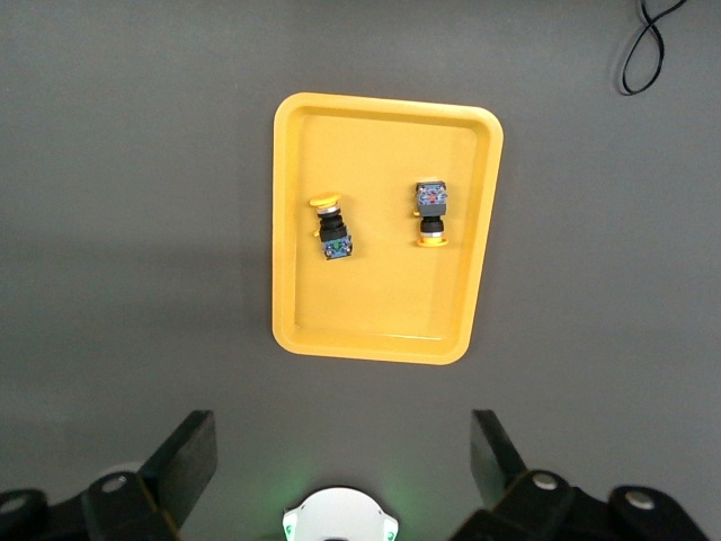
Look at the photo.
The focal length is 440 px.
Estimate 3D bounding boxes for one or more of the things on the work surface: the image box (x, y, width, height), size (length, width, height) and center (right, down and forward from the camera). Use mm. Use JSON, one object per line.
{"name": "yellow plastic tray", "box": [273, 94, 229, 270], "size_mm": [330, 261, 30], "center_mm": [24, -40, 554]}

